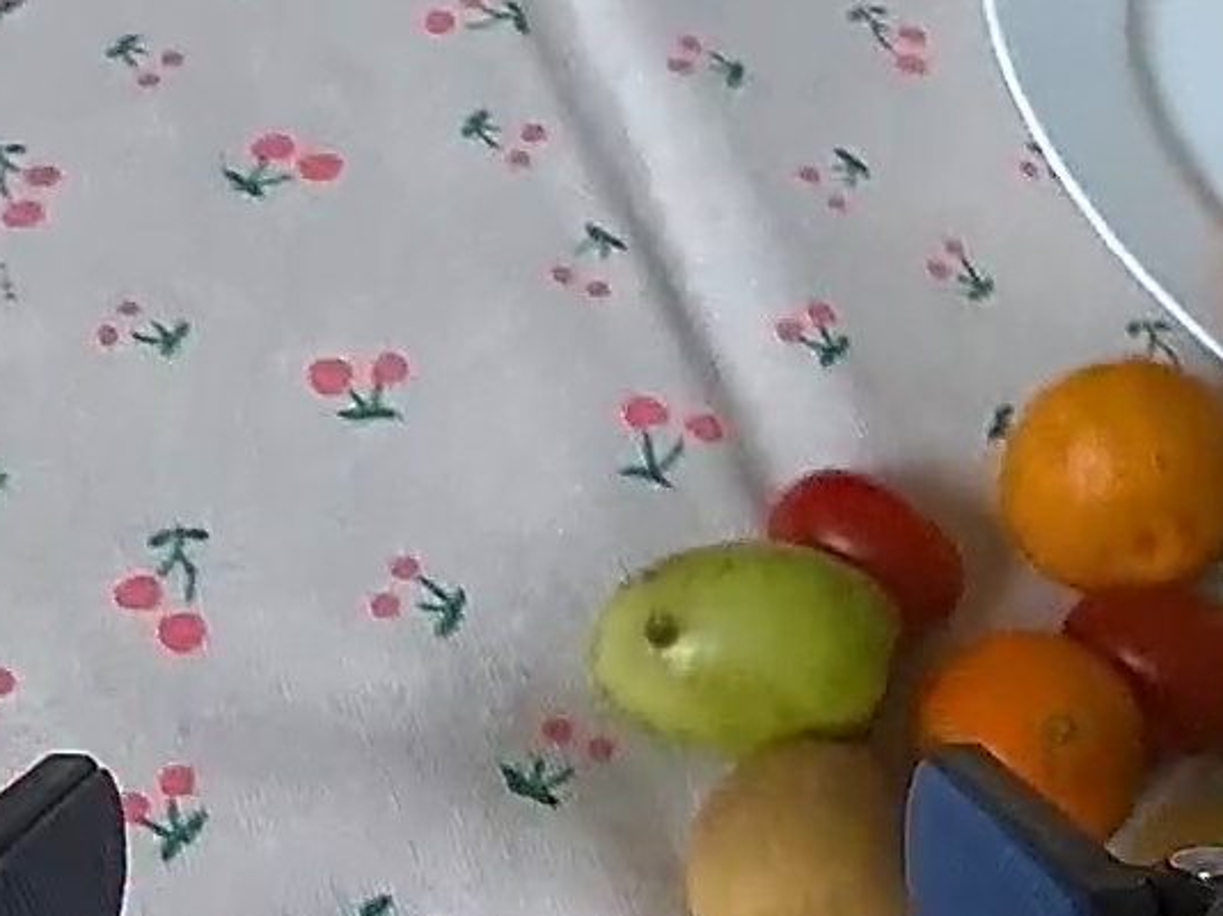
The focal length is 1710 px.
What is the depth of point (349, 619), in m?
0.219
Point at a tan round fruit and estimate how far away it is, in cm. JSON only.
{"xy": [802, 864], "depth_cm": 18.2}
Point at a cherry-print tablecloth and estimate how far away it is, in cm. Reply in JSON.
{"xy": [65, 211], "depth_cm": 25.8}
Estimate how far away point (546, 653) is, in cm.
21.8
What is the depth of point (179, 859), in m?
0.196
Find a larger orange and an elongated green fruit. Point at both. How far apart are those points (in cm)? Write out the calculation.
Larger orange: pixel (1118, 475), depth ≈ 21.3 cm
Elongated green fruit: pixel (745, 640), depth ≈ 19.7 cm
Gap across the image ≈ 5.5 cm
Depth gap = 21.3 - 19.7 = 1.6 cm
Straight-line distance = sqrt(gap across the image^2 + depth gap^2) = sqrt(5.5^2 + 1.6^2) = 5.7 cm
